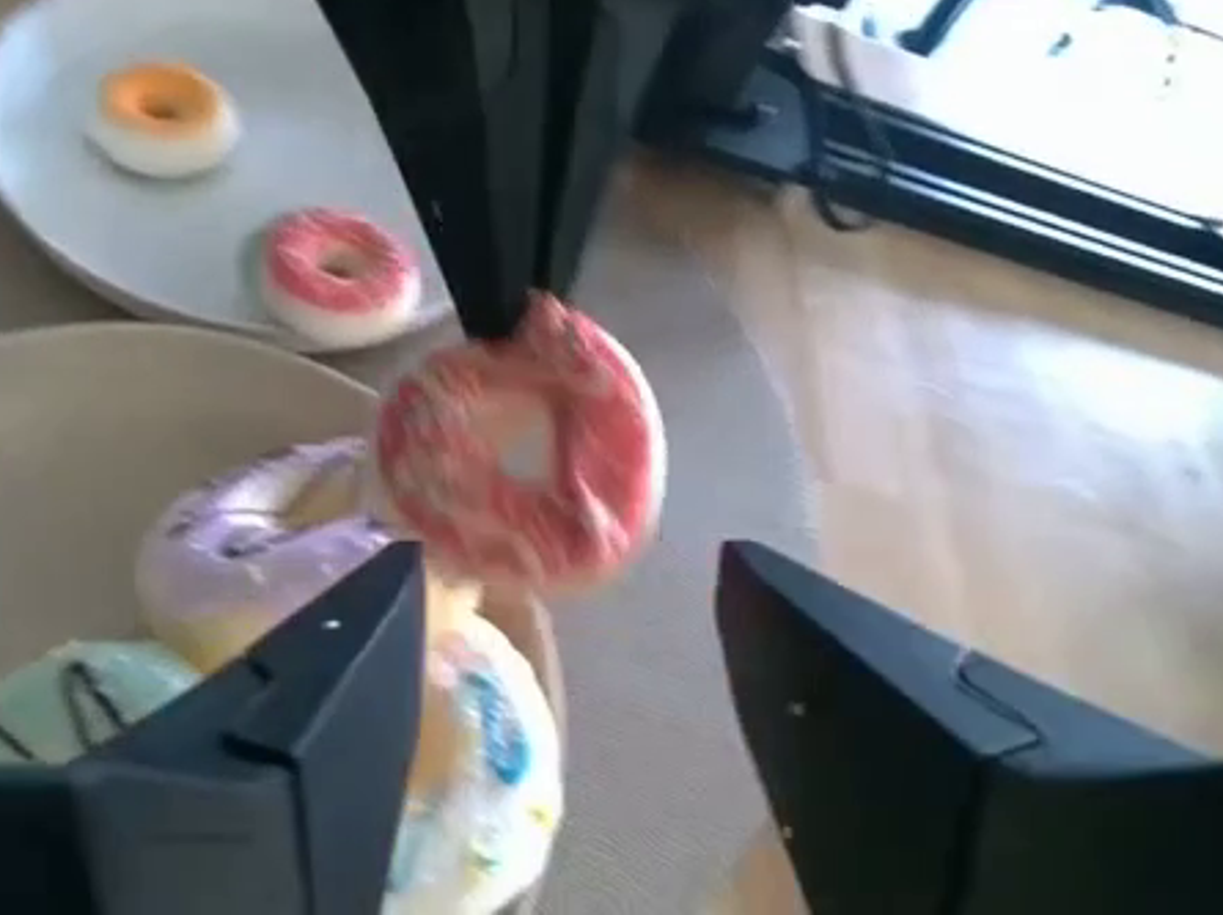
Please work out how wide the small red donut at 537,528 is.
44 millimeters
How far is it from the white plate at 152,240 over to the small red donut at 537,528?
216 millimeters
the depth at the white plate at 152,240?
297 millimeters
